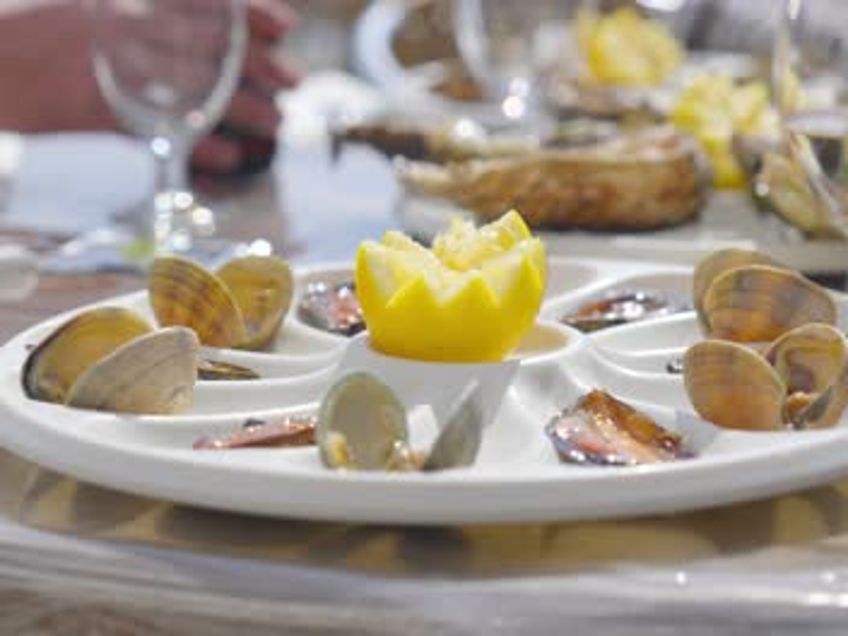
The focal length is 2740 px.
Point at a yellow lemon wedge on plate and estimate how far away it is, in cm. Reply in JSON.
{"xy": [451, 290], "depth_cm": 93.6}
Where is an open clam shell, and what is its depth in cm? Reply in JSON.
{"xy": [386, 430], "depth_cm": 86.7}
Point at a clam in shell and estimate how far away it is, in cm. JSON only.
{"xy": [114, 364], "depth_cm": 89.7}
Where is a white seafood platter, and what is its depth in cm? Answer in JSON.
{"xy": [507, 439], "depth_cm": 89.2}
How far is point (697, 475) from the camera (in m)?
0.824
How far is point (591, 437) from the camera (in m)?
0.869
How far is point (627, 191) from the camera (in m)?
1.304
